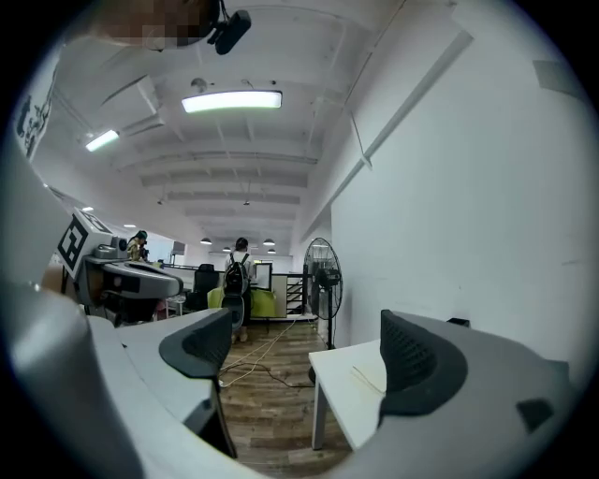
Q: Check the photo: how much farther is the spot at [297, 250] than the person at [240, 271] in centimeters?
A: 328 cm
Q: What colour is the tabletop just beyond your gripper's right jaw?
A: White
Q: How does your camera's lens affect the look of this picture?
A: Fisheye distortion with dark, rounded corners
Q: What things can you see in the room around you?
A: I can see people, a standing fan, a table, a chair, cables on the floor, ceiling lights and a robot arm or similar machine with a black-and-white marker.
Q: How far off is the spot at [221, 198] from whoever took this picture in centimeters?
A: 463 cm
